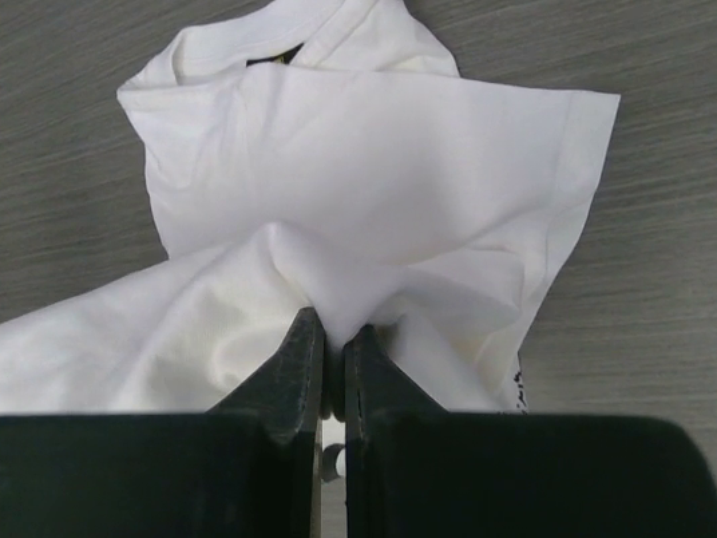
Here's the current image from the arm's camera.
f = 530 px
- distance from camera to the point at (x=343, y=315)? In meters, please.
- Depth: 0.13 meters.
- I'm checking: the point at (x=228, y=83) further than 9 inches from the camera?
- yes
